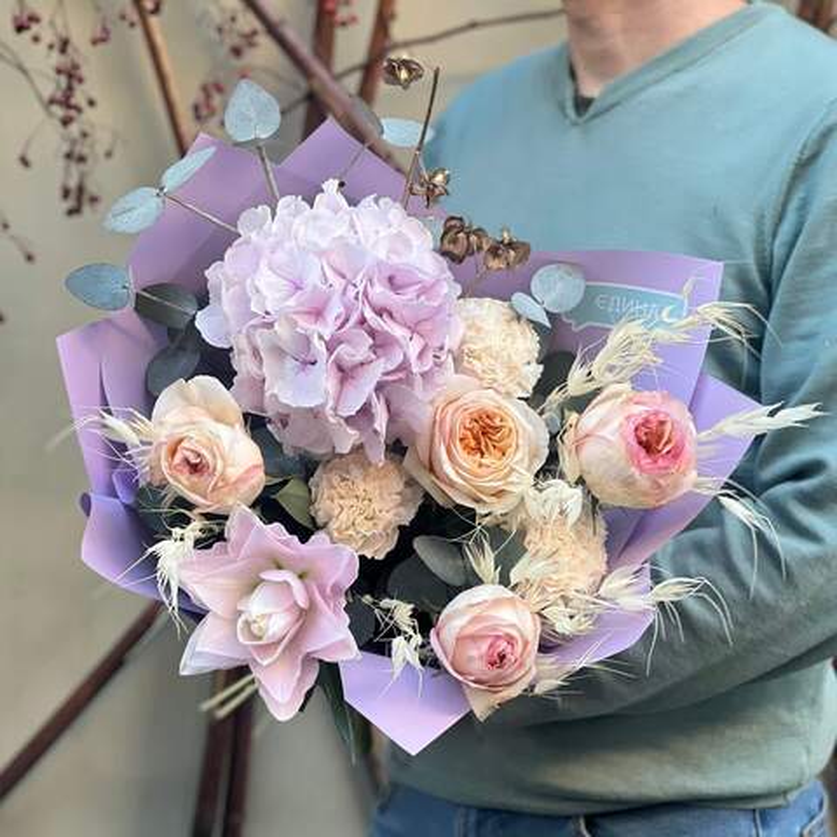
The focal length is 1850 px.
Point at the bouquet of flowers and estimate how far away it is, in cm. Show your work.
Position in the image: (389, 431)
Endpoints: (65, 337), (766, 530)
Size in the image = √((766 - 65)² + (530 - 337)²) = 727 px
Actual size ≈ 42.1 cm
Depth = focal length × actual size / size in the image = 1850 × 42.1 / 727 = 107.1 cm
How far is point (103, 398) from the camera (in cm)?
113.3
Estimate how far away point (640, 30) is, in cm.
137.8
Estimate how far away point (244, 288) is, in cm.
106.5
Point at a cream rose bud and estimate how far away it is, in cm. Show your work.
Position in the image: (478, 449)
Endpoints: (405, 459), (548, 440)
Size in the image = √((548 - 405)² + (459 - 440)²) = 144 px
Actual size ≈ 8.2 cm
Depth = focal length × actual size / size in the image = 1850 × 8.2 / 144 = 105.3 cm
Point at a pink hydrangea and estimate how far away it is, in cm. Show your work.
Position in the image: (333, 321)
Endpoints: (288, 199), (379, 461)
Size in the image = √((379 - 288)² + (461 - 199)²) = 277 px
Actual size ≈ 15.7 cm
Depth = focal length × actual size / size in the image = 1850 × 15.7 / 277 = 104.9 cm
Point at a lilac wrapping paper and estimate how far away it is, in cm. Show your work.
Position in the image: (204, 243)
Endpoints: (63, 337), (722, 478)
Size in the image = √((722 - 63)² + (478 - 337)²) = 674 px
Actual size ≈ 41.2 cm
Depth = focal length × actual size / size in the image = 1850 × 41.2 / 674 = 113.1 cm
